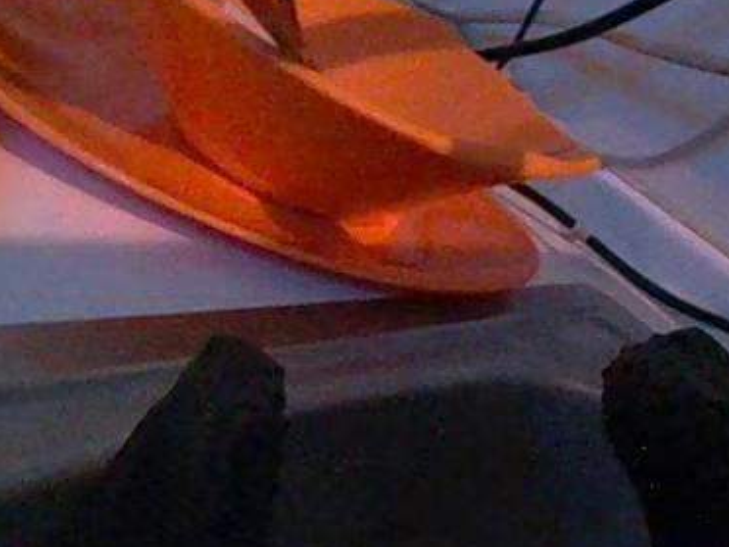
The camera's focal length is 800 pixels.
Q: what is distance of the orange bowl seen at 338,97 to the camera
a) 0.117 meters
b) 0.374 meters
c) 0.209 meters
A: c) 0.209 meters
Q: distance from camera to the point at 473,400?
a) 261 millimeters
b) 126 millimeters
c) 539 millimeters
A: a) 261 millimeters
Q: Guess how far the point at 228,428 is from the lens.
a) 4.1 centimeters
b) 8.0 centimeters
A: b) 8.0 centimeters
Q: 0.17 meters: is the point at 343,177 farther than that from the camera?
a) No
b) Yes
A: b) Yes
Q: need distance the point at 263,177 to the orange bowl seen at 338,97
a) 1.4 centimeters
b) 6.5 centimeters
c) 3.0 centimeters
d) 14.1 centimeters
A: b) 6.5 centimeters
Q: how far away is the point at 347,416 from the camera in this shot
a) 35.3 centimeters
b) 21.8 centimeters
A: b) 21.8 centimeters
